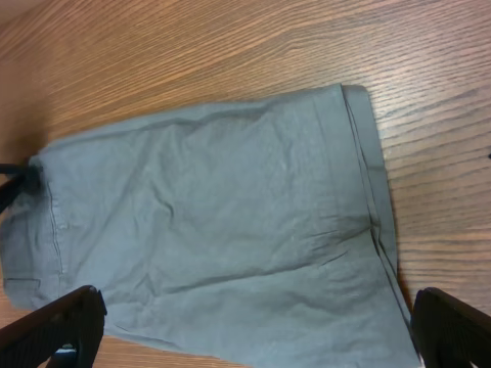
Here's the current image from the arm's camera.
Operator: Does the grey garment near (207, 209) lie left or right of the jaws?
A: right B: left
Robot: B
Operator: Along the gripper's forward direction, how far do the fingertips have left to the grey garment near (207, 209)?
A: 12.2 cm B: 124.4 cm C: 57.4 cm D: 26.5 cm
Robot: D
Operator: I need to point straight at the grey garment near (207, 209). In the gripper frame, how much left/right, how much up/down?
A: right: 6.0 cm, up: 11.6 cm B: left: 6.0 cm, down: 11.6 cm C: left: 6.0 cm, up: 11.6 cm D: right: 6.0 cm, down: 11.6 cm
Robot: B
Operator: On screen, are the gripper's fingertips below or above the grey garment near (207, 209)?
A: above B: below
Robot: B
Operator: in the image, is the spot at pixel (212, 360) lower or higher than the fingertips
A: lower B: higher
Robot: A
